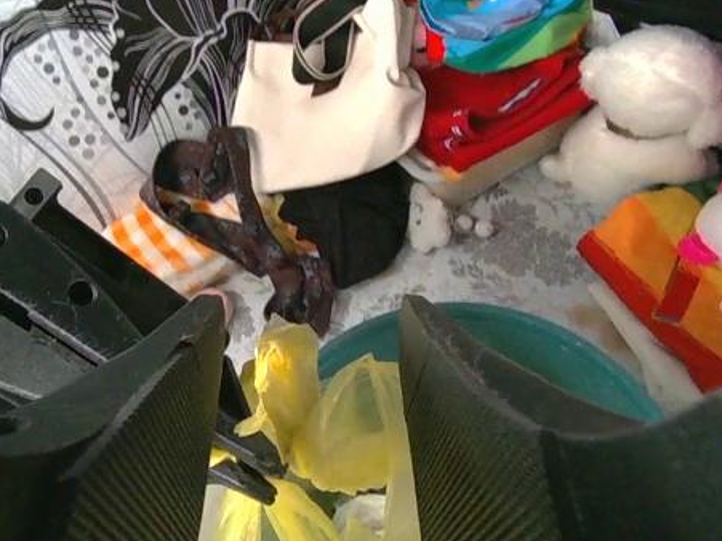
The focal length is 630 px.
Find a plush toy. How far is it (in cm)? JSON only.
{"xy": [655, 82], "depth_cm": 58.0}
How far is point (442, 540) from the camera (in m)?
0.10
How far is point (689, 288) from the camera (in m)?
0.59
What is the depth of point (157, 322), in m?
0.20
